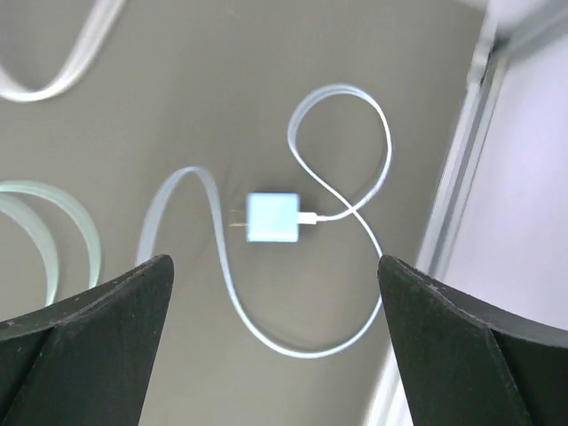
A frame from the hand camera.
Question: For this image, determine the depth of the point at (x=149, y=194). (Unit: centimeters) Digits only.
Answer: 31.8

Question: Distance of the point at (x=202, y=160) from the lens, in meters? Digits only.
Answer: 0.323

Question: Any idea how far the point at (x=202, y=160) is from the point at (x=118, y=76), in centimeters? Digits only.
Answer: 10.8

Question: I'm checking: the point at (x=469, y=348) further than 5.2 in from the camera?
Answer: No.

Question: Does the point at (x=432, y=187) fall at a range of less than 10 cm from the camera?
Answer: No.

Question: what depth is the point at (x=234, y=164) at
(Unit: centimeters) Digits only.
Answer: 32.6

